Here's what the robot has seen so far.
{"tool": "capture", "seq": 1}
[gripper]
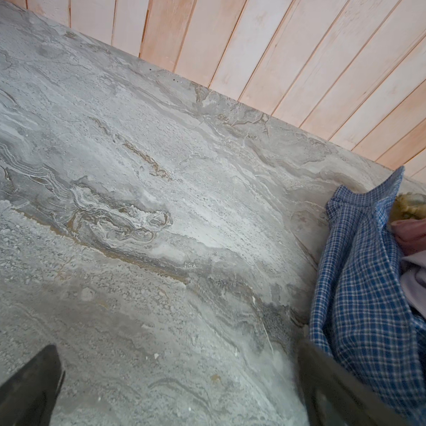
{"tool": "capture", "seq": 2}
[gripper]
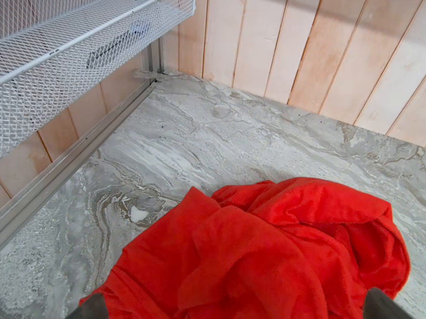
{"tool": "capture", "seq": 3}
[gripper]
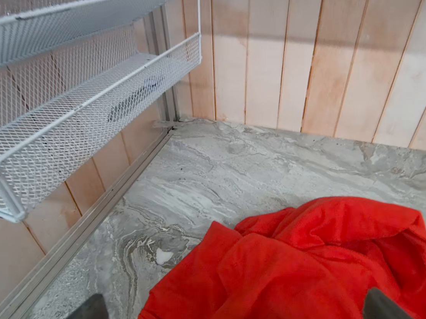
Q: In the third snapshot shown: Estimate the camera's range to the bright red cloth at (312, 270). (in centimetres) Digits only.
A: 19.1
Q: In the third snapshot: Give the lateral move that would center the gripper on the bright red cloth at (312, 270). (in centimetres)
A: 5.8 to the right
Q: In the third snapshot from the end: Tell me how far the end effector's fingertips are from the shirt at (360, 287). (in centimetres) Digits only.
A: 20.9
